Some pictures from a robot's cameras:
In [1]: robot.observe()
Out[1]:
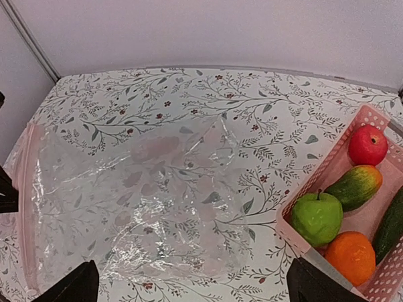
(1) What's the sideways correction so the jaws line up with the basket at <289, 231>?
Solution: That's 4.8 inches to the right.
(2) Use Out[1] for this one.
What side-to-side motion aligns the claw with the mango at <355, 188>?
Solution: 10.0 inches to the right, approximately.
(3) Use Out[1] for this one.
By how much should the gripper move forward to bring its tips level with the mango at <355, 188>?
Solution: 6.9 inches or so.
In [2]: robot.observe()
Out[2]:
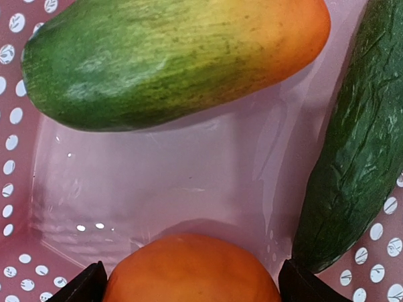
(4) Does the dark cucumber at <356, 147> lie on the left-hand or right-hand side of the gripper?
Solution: Right, as far as I can tell.
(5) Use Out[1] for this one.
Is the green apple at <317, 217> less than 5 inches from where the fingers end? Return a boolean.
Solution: False
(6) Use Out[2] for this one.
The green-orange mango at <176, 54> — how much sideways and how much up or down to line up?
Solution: Roughly 0.2 inches to the left and 3.5 inches up.
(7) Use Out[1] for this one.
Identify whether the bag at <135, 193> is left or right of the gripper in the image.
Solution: Left.
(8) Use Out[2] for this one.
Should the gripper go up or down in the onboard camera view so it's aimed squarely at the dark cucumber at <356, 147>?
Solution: Direction: up.
